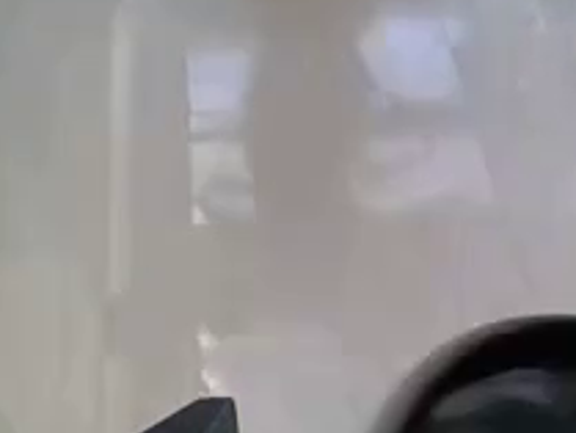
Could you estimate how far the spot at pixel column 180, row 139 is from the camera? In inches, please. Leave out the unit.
14.2

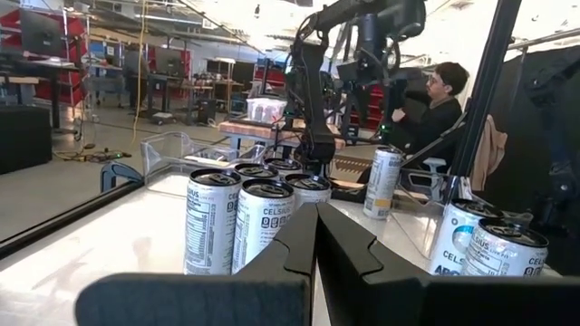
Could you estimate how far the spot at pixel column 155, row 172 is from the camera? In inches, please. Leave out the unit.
27.8

